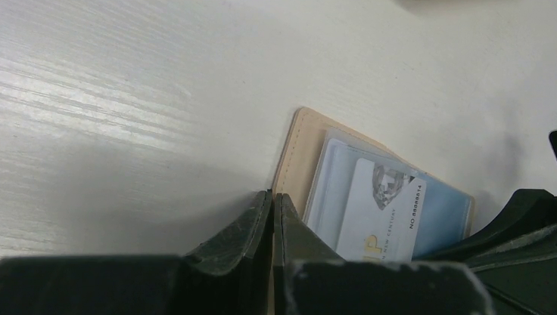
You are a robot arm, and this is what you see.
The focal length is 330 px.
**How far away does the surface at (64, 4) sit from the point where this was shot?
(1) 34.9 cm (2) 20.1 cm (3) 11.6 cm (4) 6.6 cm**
(3) 11.6 cm

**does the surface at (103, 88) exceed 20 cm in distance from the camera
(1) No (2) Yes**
(1) No

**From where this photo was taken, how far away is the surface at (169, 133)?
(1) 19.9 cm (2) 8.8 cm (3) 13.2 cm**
(3) 13.2 cm

